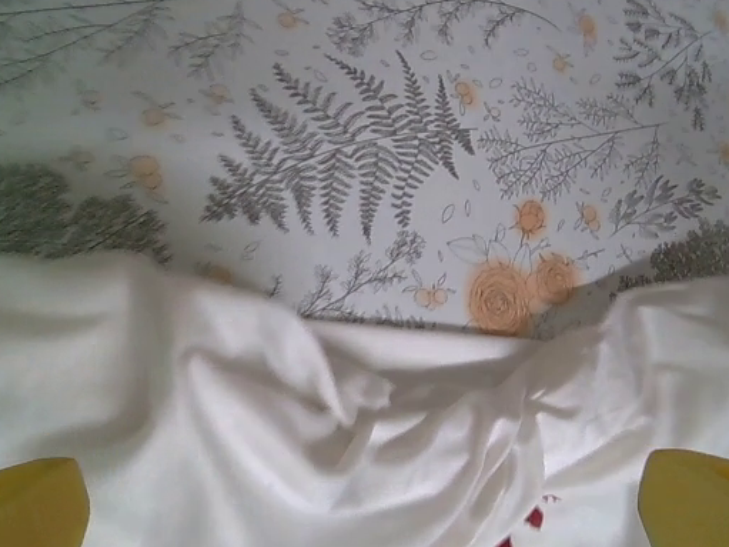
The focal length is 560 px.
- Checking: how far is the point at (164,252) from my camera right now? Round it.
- 0.24 meters
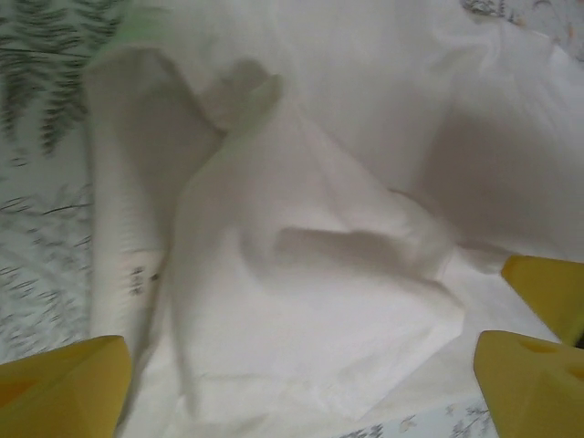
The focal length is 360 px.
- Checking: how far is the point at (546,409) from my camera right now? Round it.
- 0.07 meters
